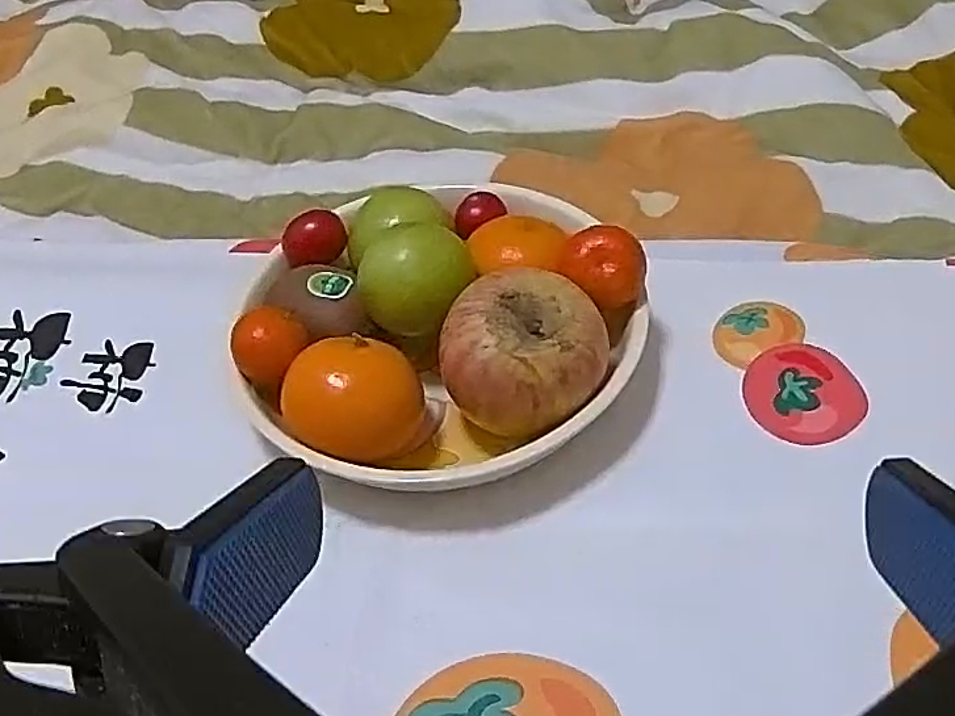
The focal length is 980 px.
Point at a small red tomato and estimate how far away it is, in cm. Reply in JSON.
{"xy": [604, 259], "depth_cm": 44.3}
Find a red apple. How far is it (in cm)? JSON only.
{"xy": [523, 342], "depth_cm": 39.6}
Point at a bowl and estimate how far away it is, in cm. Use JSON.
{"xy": [457, 473], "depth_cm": 38.1}
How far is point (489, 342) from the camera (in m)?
0.39
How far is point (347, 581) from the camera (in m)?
0.38
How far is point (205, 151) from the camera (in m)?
0.95
